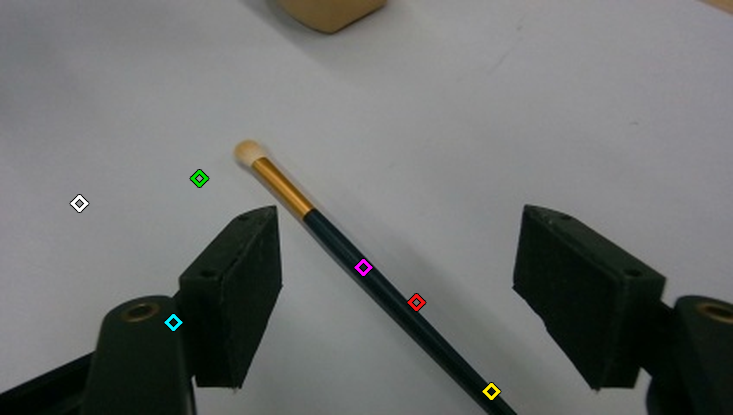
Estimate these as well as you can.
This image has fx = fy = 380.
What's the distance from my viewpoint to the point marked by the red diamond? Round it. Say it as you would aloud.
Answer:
fourteen centimetres
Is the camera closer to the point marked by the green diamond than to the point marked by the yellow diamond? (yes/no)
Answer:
no
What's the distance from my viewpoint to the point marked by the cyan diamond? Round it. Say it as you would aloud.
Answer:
six centimetres
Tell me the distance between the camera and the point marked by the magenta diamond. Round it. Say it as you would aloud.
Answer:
fourteen centimetres
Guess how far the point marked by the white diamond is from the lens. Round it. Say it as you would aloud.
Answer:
sixteen centimetres
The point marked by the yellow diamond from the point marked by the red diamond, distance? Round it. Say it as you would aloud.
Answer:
four centimetres
